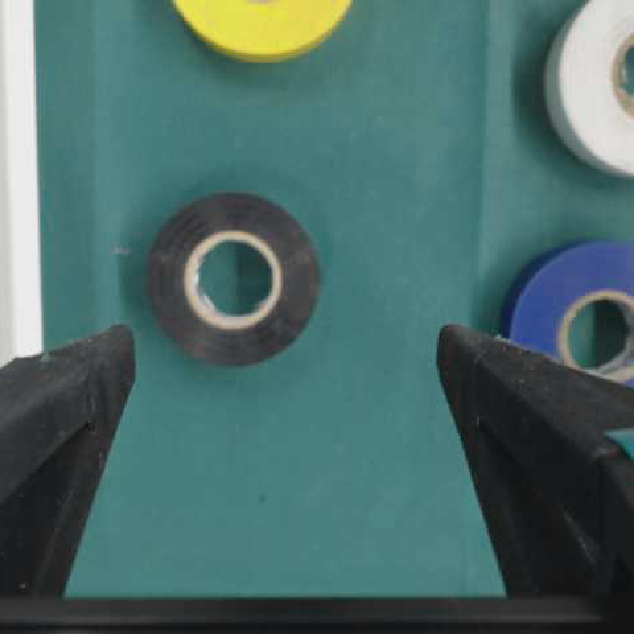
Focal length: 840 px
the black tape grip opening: 6.6 centimetres
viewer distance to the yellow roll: 31.2 centimetres
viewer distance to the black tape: 32.2 centimetres
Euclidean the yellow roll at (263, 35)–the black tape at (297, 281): 9.3 centimetres
